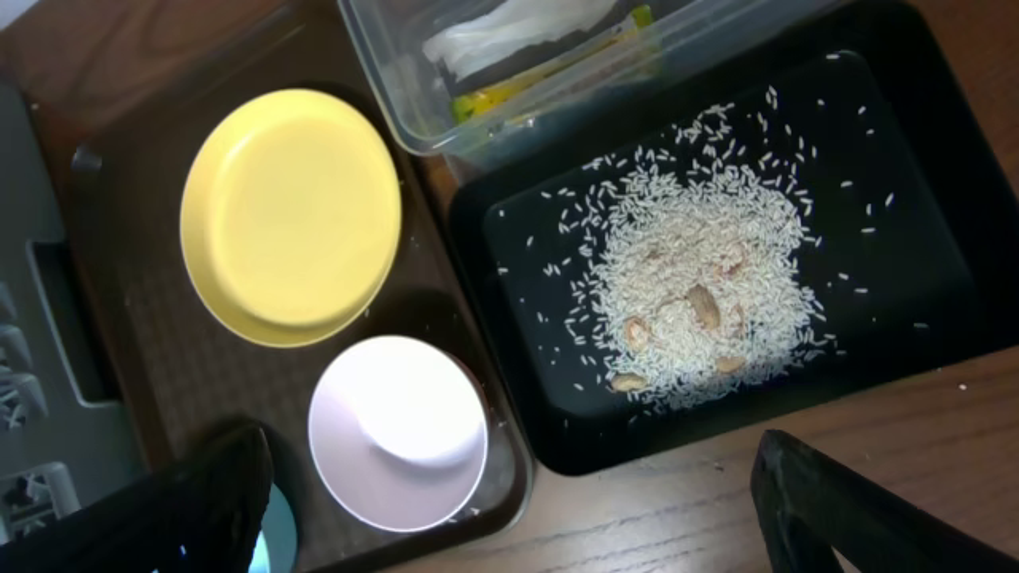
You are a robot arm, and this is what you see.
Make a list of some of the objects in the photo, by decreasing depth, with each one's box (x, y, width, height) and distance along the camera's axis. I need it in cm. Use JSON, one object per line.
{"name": "brown tray", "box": [61, 0, 471, 571], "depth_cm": 41.4}
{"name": "yellow bowl", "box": [180, 89, 221, 258], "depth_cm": 38.8}
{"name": "gray plastic crate", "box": [0, 81, 143, 463], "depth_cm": 37.8}
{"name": "white bowl", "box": [309, 336, 180, 197], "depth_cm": 36.1}
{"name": "black tray", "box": [451, 2, 568, 472], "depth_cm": 28.6}
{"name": "clear plastic container", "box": [339, 0, 500, 183], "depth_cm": 25.2}

